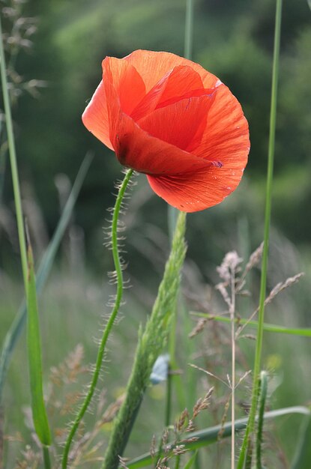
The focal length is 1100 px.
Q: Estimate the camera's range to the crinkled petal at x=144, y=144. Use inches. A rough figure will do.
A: 17 inches.
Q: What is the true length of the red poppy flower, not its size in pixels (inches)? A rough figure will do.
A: 3 inches.
